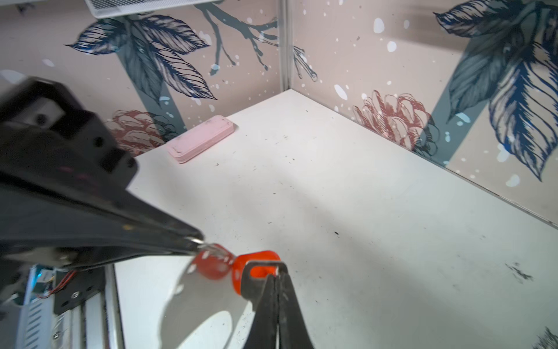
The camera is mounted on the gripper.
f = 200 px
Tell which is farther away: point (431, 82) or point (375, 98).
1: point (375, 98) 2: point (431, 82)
1
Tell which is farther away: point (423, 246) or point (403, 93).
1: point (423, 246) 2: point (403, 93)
2
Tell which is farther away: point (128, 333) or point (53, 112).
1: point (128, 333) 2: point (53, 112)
1
